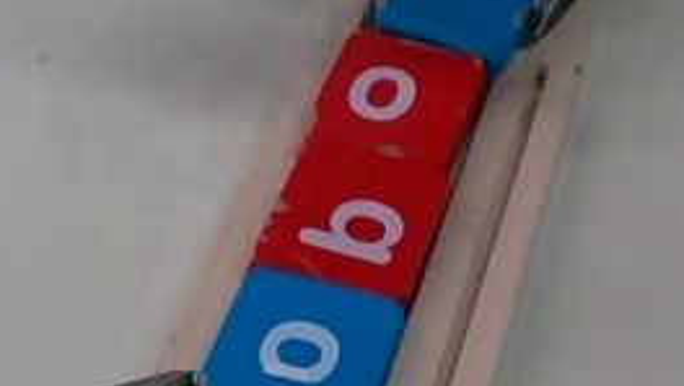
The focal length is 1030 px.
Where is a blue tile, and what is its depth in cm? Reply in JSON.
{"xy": [301, 356], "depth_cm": 18.2}
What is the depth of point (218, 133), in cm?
22.0
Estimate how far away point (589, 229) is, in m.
0.207
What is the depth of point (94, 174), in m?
0.215
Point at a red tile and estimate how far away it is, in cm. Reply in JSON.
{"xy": [353, 224], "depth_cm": 19.6}
